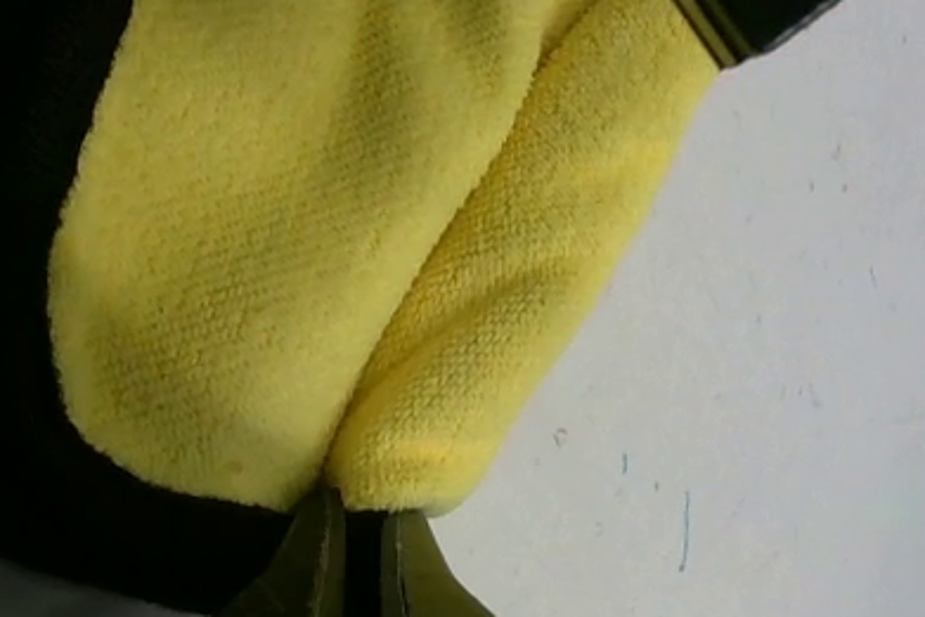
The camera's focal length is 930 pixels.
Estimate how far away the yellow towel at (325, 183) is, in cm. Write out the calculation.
True span ≈ 8.6 cm
Opposite edges: (103, 93), (597, 295)
Span in pixels = √((597 - 103)² + (295 - 93)²) = 534 px
Distance from the camera = focal length · true span / span in pixels = 930 · 8.6 / 534 = 15.0 cm
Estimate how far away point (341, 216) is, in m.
0.14
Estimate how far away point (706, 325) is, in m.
0.25
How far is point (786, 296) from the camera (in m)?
0.28
